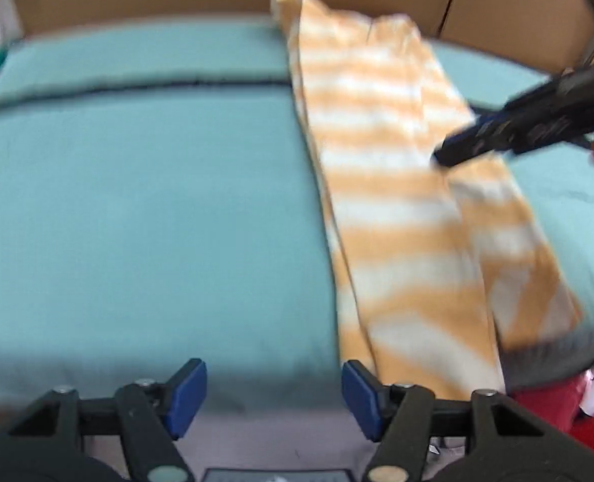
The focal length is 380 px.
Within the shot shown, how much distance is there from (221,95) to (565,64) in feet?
2.185

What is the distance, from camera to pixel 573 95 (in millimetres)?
152

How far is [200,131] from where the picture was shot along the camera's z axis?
0.302 metres

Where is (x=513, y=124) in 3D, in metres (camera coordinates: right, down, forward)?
(0.123, -0.069, 0.182)

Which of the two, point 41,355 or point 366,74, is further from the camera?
point 366,74

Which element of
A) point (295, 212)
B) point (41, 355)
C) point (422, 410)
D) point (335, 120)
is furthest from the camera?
point (335, 120)

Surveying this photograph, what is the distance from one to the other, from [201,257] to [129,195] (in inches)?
3.15

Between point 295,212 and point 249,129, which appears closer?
point 295,212

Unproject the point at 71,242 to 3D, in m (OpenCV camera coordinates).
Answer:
(-0.156, -0.002, 0.227)

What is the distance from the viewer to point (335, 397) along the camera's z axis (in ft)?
0.683

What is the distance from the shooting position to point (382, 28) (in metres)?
0.458

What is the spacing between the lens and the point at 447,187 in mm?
277

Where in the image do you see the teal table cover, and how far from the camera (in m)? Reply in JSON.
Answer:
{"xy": [127, 212], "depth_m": 0.245}

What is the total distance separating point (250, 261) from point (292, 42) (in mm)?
292

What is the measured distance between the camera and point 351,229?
0.775ft

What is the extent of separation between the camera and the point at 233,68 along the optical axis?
368 mm

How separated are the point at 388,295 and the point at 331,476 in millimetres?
162

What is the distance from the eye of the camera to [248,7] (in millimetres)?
468
